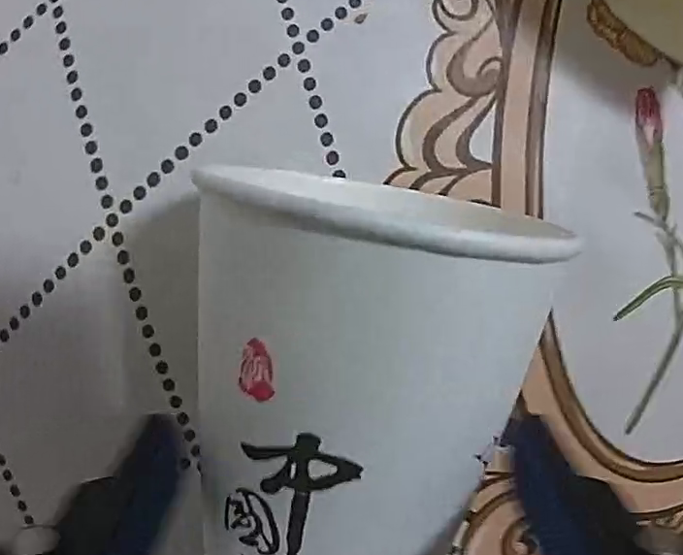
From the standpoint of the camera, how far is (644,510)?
165 millimetres

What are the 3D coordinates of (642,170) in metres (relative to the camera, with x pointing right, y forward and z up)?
(0.086, 0.152, 0.030)

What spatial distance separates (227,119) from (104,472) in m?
0.096

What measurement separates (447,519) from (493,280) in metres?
0.045

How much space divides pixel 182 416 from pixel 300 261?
8.4 cm

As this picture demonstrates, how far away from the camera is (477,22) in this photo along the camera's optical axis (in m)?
0.142

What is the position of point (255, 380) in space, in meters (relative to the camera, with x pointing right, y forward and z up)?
(-0.012, 0.085, -0.015)

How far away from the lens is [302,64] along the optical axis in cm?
13.9

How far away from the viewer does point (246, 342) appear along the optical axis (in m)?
0.085

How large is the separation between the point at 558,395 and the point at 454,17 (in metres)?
0.105

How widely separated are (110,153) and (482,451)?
0.352ft

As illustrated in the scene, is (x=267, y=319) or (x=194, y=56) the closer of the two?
(x=267, y=319)

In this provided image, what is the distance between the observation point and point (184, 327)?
0.466 ft

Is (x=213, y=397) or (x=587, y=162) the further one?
(x=587, y=162)

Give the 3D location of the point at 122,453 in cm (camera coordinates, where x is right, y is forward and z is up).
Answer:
(-5.7, 14.3, -4.6)

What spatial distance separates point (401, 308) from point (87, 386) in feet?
0.325

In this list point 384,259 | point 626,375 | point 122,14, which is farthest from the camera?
point 626,375

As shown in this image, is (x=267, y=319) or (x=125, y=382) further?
(x=125, y=382)

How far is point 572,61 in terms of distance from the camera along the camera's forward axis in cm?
14.6

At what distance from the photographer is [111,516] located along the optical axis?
0.252ft

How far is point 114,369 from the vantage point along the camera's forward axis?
5.54 inches

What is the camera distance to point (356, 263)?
7.5 centimetres

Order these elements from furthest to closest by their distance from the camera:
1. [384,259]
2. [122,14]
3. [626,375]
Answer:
[626,375] > [122,14] > [384,259]
